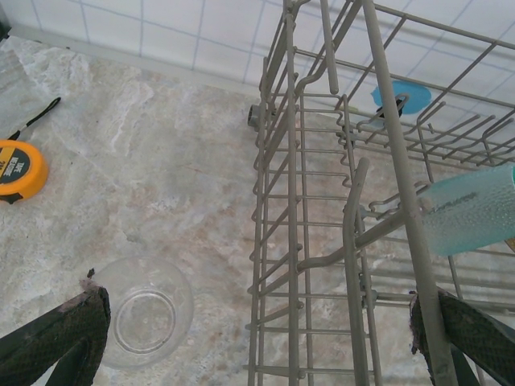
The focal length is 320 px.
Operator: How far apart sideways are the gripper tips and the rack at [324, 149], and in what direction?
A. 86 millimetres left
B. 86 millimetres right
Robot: B
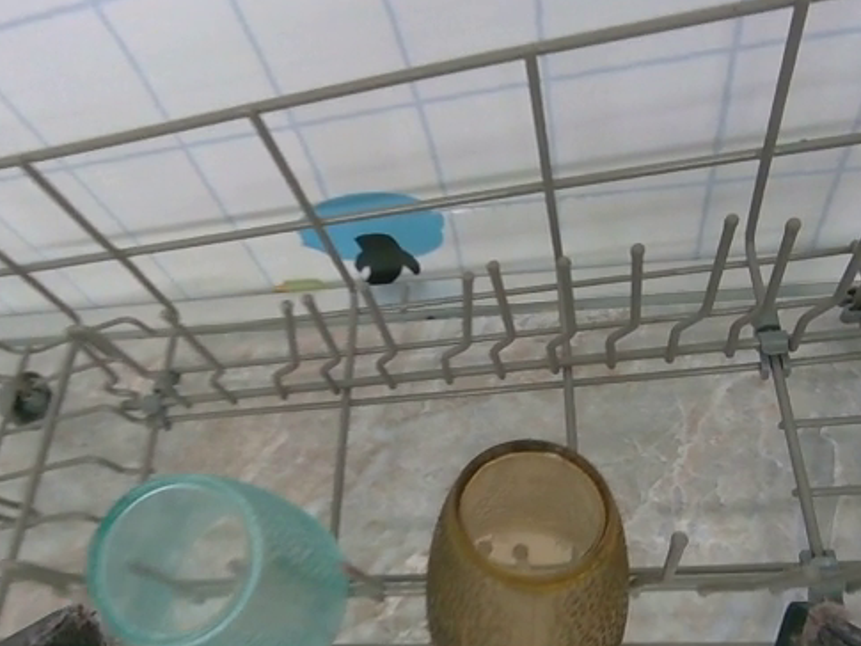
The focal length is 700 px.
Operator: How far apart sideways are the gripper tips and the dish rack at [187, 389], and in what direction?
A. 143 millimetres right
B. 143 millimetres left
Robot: B
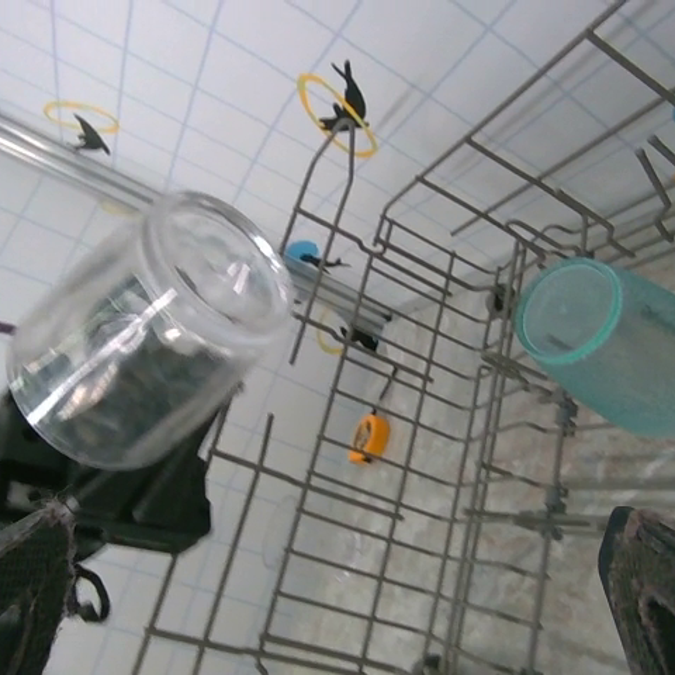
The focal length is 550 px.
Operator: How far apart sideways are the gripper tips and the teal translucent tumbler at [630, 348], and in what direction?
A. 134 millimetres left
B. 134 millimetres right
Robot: B
